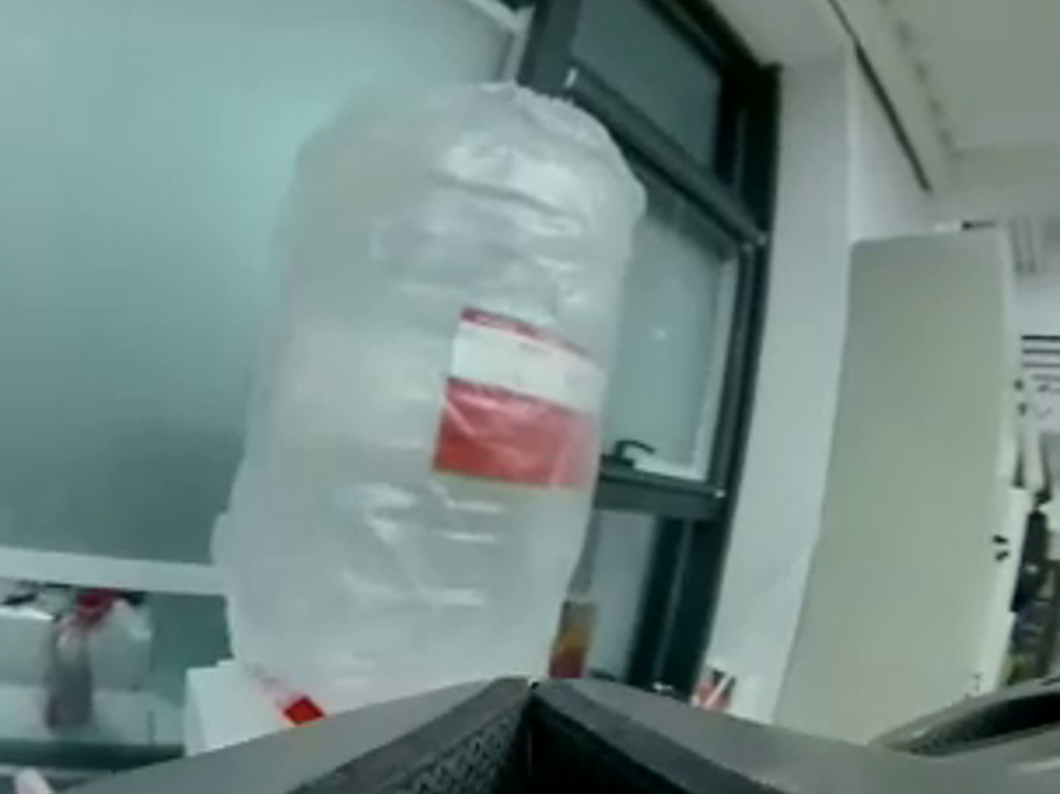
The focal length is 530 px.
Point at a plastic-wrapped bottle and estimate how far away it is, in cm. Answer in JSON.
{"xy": [400, 536], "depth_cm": 28.5}
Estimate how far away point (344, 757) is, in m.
0.071
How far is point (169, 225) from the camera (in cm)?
67.0
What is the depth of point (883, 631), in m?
1.034
